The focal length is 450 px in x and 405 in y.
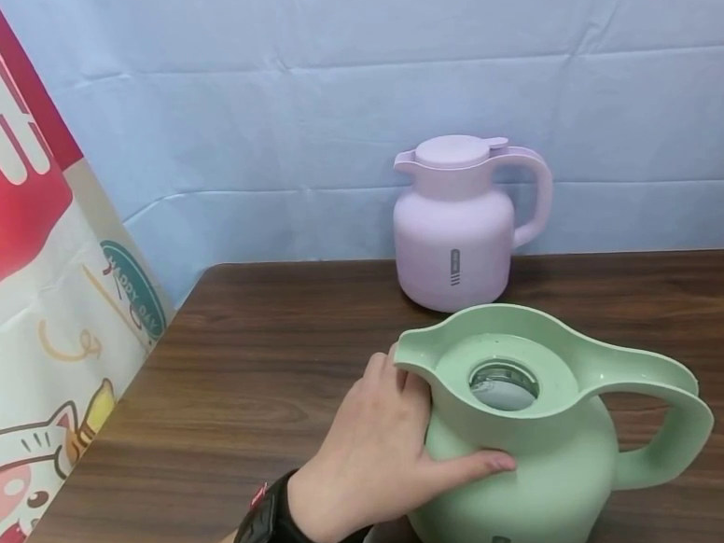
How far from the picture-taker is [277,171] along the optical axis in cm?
66.8

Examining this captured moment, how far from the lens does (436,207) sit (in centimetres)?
54.1

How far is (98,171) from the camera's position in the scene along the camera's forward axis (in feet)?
2.067

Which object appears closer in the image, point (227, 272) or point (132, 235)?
point (132, 235)

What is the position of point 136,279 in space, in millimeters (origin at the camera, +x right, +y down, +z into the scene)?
(-409, 15, 803)

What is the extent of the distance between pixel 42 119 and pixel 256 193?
292mm

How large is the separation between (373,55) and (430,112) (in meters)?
0.108

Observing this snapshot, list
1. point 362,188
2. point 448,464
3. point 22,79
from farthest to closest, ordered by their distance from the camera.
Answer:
point 362,188, point 22,79, point 448,464

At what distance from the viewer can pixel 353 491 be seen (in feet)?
0.925

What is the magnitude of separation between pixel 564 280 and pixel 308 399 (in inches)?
16.26

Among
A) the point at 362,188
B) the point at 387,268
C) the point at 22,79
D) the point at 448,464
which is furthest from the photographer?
the point at 387,268

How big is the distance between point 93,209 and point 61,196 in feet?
0.573

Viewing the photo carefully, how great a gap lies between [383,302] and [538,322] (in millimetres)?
398

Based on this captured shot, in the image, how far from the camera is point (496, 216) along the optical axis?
55.1cm

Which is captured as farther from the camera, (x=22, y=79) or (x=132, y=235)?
(x=132, y=235)

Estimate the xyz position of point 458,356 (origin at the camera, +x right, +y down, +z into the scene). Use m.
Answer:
(0.069, 0.067, 0.323)

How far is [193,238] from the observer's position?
76.7cm

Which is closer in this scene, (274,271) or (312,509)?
(312,509)

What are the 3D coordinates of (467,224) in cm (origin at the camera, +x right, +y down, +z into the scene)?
(12.8, -6.3, 53.7)

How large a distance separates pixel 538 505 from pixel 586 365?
101 mm

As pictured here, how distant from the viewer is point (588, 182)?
2.046ft

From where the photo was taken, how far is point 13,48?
18.57 inches

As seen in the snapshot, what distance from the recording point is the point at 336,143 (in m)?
0.620
